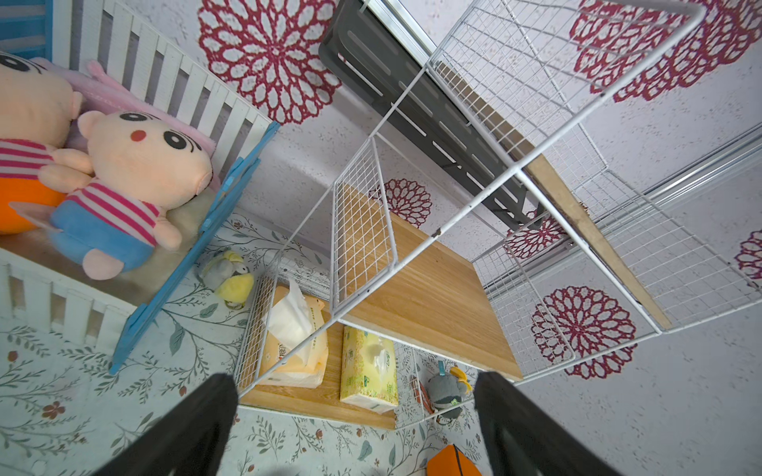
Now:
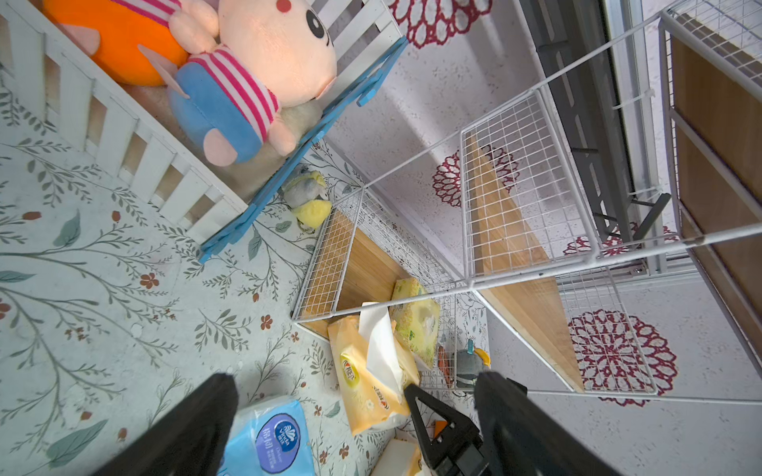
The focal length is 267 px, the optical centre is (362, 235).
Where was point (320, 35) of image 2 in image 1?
[182, 146]
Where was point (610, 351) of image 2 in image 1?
[576, 327]
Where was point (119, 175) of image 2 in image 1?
[14, 315]
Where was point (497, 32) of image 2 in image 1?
[354, 96]
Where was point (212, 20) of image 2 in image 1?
[83, 161]
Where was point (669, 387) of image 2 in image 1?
[634, 344]
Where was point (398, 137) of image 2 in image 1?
[315, 196]
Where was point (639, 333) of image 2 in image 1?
[594, 301]
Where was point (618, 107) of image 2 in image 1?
[469, 124]
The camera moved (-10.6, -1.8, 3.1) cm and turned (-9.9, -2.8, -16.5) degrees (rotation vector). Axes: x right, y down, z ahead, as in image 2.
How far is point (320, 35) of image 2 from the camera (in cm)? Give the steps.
Match in image 1: (182, 146)
Lens distortion: small, but non-square pixels can throw off triangulation
Estimated depth ≈ 25.4 cm
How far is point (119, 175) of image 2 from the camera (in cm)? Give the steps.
Match in image 1: (14, 315)
Lens distortion: small
Corrected for the turn = (14, 315) rotated by (9.9, 2.8, 16.5) degrees = (47, 172)
Shift in x = 47 - 119 = -72 px
Pixels from centre = 47 - 362 = -315 px
Depth = (focal length × move right - pixels from centre × move ahead) / shift = (267 × (-10.6) - (-315) × 3.1) / (-72) = (-2830.2 - (-976.5)) / (-72) = -1853.7 / (-72) = 25.7 cm
